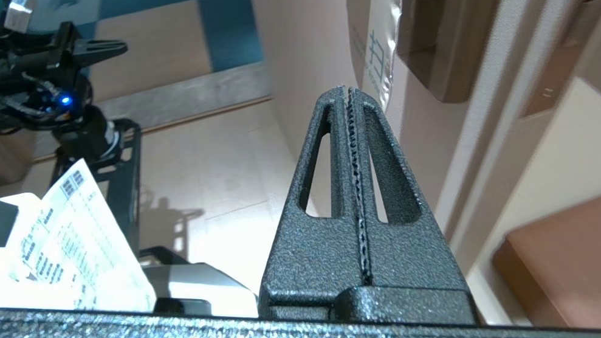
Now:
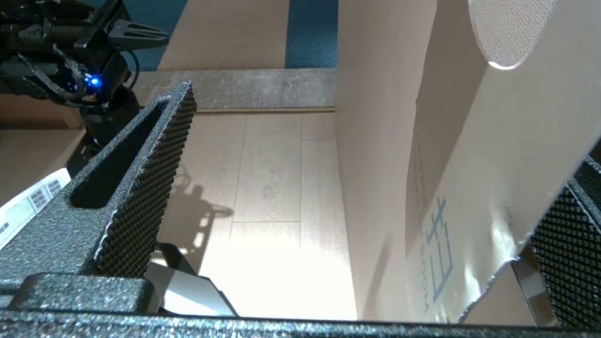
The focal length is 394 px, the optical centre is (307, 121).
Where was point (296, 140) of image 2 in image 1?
[243, 133]
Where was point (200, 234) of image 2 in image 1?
[179, 239]
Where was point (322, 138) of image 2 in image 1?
[266, 124]
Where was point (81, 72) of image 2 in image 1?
[56, 90]
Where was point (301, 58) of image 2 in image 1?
[225, 60]
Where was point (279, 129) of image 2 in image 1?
[224, 128]
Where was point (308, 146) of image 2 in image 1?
[255, 135]
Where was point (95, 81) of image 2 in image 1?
[65, 99]
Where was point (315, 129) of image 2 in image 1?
[257, 119]
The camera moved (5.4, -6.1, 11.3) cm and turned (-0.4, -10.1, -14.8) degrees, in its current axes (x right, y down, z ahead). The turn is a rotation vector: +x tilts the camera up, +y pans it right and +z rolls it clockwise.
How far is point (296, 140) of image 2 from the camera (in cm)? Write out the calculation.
In image 1: (243, 133)
Lens distortion: small
Without the rotation = (243, 133) rotated by (0.4, 10.1, 14.8) degrees = (312, 122)
Shift in y = 122 - 140 = -18 px
Pixels from centre = 122 - 121 = 1 px
Depth = (focal length * move down - pixels from centre * move ahead) / shift = (394 * (-6.1) - 1 * 11.3) / (-18) = (-2403.4 - 11.3) / (-18) = -2414.7 / (-18) = 134.1 cm
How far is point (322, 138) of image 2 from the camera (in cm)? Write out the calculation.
In image 1: (266, 124)
Lens distortion: small
Without the rotation = (266, 124) rotated by (0.4, 10.1, 14.8) degrees = (336, 120)
Shift in y = 120 - 138 = -18 px
Pixels from centre = 120 - 121 = -1 px
Depth = (focal length * move down - pixels from centre * move ahead) / shift = (394 * (-6.1) - (-1) * 11.3) / (-18) = (-2403.4 - (-11.3)) / (-18) = -2392.1 / (-18) = 132.9 cm
